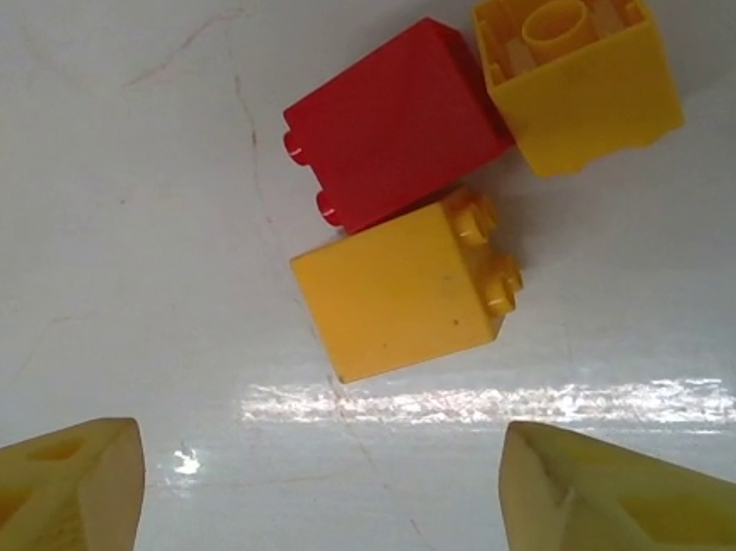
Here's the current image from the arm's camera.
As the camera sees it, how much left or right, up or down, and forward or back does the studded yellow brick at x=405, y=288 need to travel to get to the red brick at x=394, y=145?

left by 0.3 centimetres, up by 3.0 centimetres, back by 0.5 centimetres

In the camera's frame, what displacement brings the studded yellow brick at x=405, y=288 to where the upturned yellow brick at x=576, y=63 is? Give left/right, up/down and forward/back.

right by 3.0 centimetres, up by 4.4 centimetres, back by 1.9 centimetres

